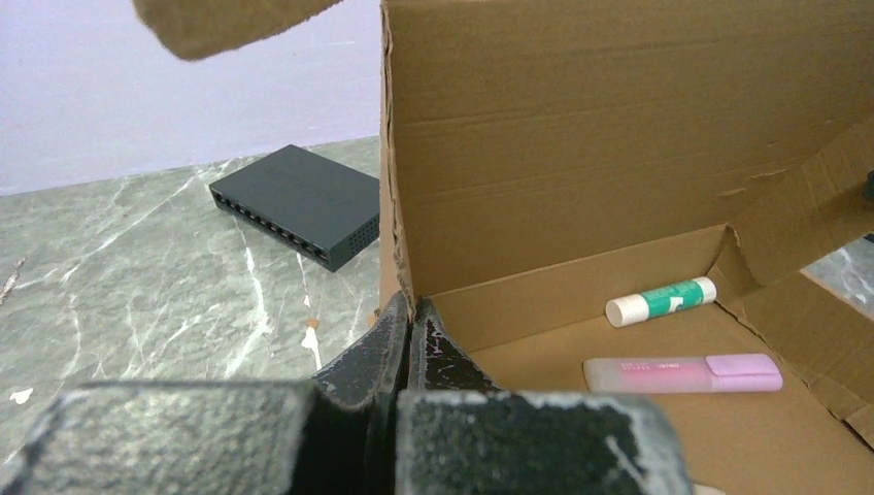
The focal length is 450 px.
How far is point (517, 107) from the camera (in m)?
0.152
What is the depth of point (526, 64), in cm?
13.7
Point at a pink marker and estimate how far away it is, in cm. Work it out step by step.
Pixel: (733, 371)
Edge pixels: (586, 376), (779, 372)
Size in the image = sqrt((779 - 586)^2 + (376 - 372)^2) = 193 px
Actual size: about 11.6 cm
Depth = focal length * actual size / size in the image = 450 * 11.6 / 193 = 27.0 cm
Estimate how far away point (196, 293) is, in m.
0.342
